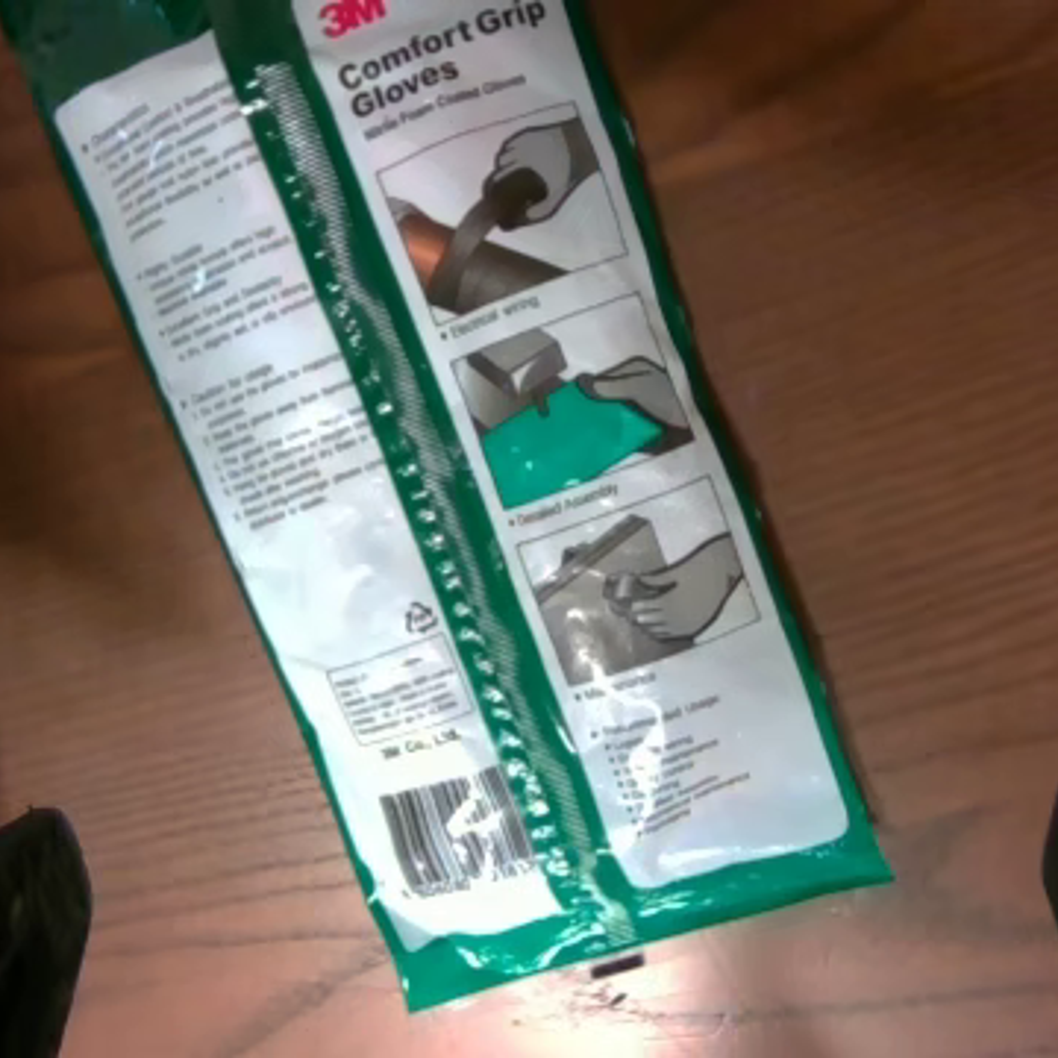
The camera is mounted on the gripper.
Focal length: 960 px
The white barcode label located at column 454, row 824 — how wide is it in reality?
3.5 cm

